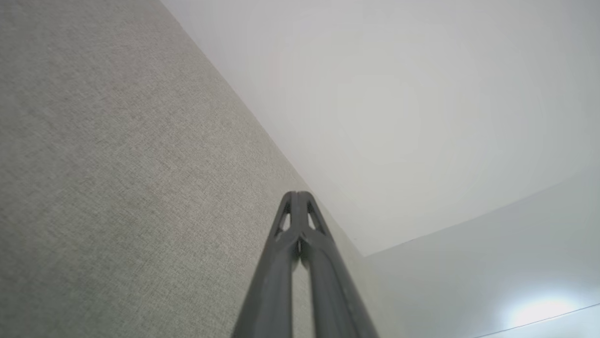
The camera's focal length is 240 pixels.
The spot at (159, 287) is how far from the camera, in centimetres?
16.8 centimetres
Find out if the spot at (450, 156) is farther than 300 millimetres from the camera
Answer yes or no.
Yes
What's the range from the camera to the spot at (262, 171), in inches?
13.8 inches
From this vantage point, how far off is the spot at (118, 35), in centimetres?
24.3 centimetres
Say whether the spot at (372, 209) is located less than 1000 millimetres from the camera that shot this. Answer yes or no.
Yes
